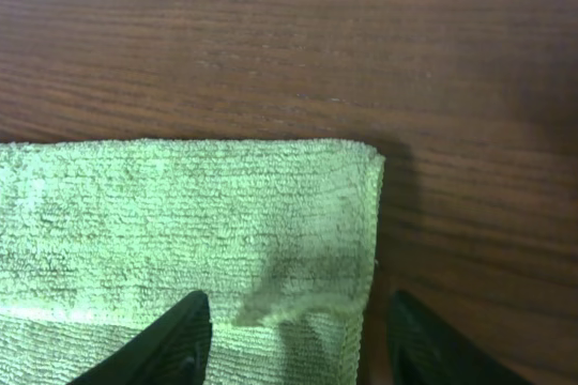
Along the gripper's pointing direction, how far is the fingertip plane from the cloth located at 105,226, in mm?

42

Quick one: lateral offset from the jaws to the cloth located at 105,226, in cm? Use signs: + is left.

+7.2

